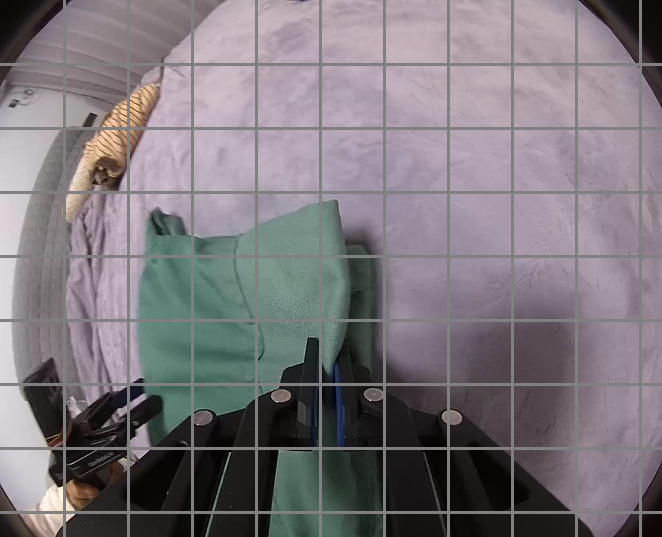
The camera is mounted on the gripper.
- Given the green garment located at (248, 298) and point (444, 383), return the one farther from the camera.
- the green garment located at (248, 298)
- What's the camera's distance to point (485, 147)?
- 0.106 metres
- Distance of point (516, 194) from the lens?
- 0.098 metres
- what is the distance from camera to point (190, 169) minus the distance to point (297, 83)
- 0.081 metres
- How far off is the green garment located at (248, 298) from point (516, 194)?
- 0.165 metres
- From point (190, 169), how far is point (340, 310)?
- 0.276 metres
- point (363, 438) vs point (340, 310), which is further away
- point (340, 310)
